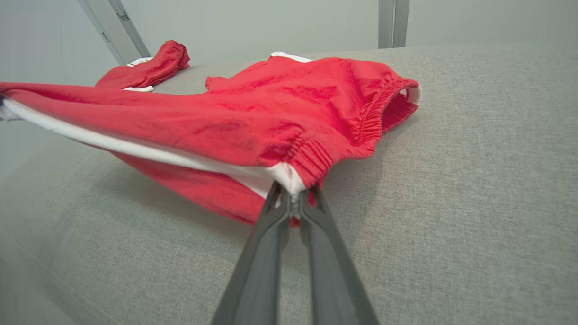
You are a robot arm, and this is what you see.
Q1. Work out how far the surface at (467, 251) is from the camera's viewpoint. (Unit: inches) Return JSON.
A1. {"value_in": 5.3}

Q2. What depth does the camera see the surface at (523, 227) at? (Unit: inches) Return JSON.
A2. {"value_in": 5.3}

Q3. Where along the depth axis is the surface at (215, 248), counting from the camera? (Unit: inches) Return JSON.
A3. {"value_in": 6.9}

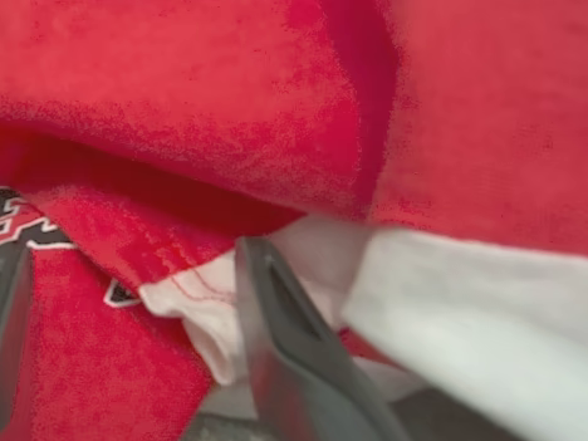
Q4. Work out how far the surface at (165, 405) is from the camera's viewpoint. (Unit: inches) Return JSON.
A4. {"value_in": 4.2}

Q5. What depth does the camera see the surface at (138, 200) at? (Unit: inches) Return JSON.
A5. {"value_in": 4.6}

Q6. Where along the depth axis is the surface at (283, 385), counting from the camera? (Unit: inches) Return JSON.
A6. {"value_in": 3.5}

